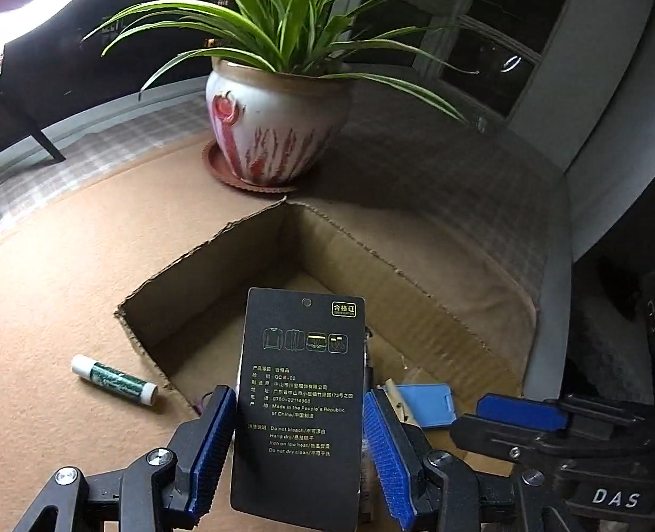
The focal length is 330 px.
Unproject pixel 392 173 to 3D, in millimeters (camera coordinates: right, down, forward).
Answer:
(102, -146, 493)

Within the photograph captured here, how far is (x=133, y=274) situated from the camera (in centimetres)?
25.5

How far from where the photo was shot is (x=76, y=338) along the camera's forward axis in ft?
0.656

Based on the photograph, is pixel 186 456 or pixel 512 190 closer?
pixel 186 456

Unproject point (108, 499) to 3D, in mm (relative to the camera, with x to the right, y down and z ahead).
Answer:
(-53, 56, 51)

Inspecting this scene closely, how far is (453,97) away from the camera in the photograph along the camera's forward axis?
3.843 feet

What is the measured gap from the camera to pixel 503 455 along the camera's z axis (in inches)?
4.73

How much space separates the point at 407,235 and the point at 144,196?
0.312 metres

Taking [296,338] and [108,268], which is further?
[108,268]

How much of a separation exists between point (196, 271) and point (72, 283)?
0.449 ft

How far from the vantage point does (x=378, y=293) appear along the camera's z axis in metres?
0.264

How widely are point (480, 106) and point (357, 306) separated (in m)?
1.499

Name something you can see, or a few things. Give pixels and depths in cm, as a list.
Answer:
- brown mat [32,307]: 20.0 cm
- potted plant [277,121]: 28.6 cm
- green glue stick [115,379]: 18.0 cm
- open cardboard box [213,265]: 23.1 cm

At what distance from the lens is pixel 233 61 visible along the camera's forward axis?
0.259 meters

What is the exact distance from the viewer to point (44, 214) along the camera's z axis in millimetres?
268

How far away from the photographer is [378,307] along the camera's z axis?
0.269m

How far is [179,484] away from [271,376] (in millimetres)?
62
